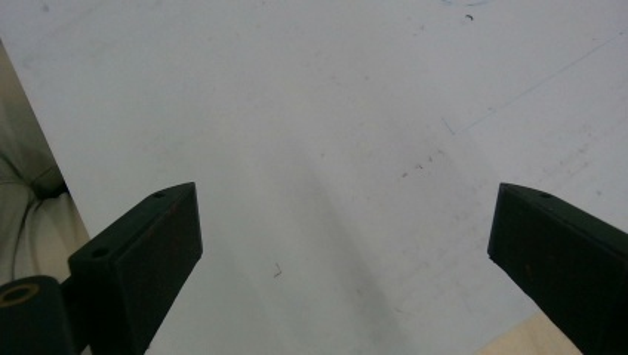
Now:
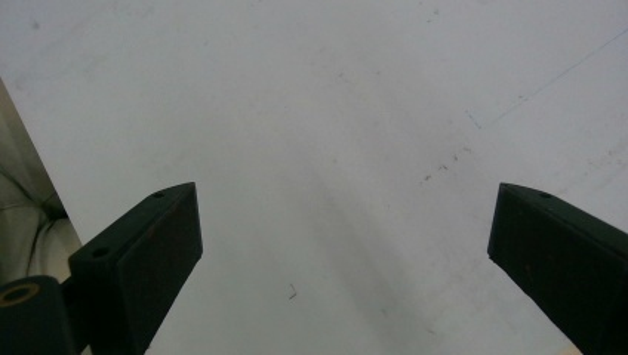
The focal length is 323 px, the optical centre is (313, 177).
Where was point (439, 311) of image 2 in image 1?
[407, 293]
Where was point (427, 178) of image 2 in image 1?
[404, 175]
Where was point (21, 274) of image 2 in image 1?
[10, 251]
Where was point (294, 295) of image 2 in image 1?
[278, 273]
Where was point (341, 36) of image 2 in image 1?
[335, 42]
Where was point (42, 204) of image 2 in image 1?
[31, 183]
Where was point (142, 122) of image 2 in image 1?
[146, 107]
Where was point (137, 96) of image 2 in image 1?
[141, 83]
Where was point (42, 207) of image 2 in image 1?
[31, 186]
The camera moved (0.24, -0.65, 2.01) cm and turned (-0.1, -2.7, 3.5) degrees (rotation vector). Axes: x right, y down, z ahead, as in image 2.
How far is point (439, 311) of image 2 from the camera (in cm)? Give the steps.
Match in image 1: (407, 293)
Lens distortion: small
Corrected for the turn = (407, 293) rotated by (0.1, 2.7, -3.5) degrees = (431, 288)
Shift in y = 288 − 311 = -23 px
Pixels from centre = 288 − 177 = 111 px
Depth = (focal length × move down − pixels from centre × move ahead) / shift = (323 × (-0.65) − 111 × 2.01) / (-23) = (-209.95 − 223.11) / (-23) = -433.06 / (-23) = 18.8 cm
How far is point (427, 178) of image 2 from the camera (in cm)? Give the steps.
Match in image 1: (404, 175)
Lens distortion: small
Corrected for the turn = (404, 175) rotated by (0.1, 2.7, -3.5) degrees = (420, 168)
Shift in y = 168 − 178 = -10 px
Pixels from centre = 168 − 177 = -9 px
Depth = (focal length × move down − pixels from centre × move ahead) / shift = (323 × (-0.65) − (-9) × 2.01) / (-10) = (-209.95 − (-18.09)) / (-10) = -191.86 / (-10) = 19.2 cm
